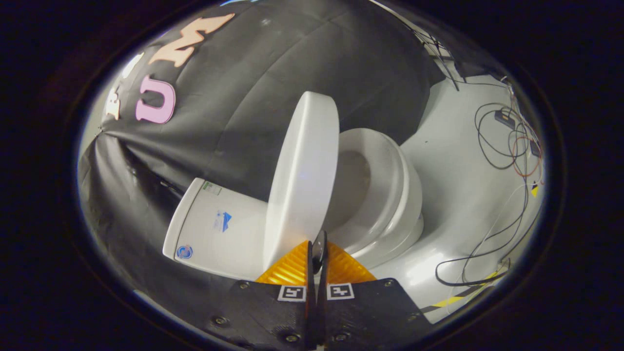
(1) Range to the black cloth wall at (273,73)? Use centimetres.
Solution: Around 34.8 cm.
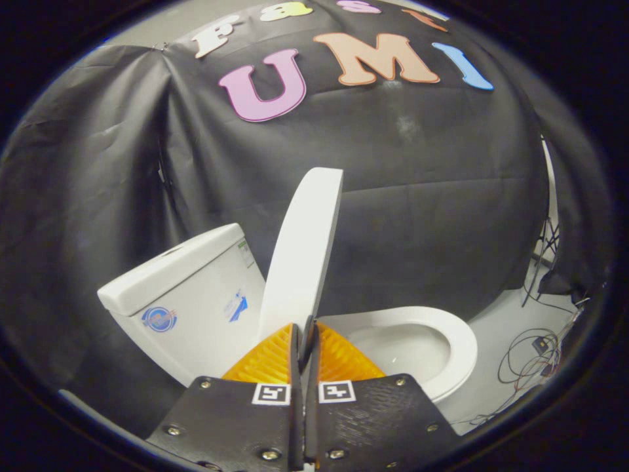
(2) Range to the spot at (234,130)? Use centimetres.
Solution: Around 56.3 cm.
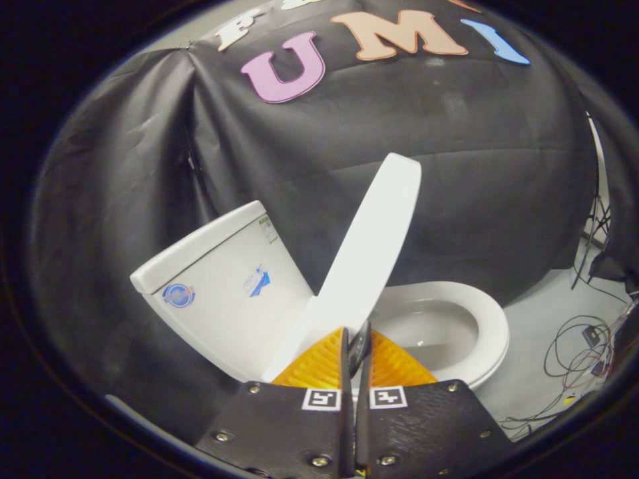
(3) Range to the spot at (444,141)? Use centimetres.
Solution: Around 39.2 cm.
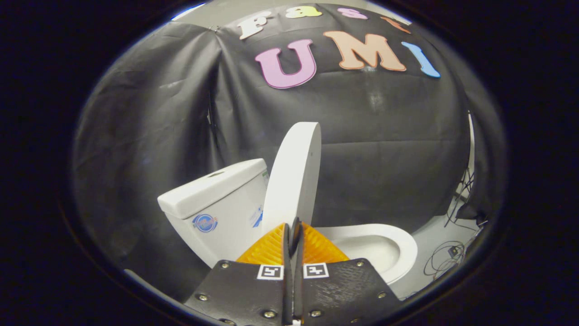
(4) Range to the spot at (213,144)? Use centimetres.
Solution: Around 61.6 cm.
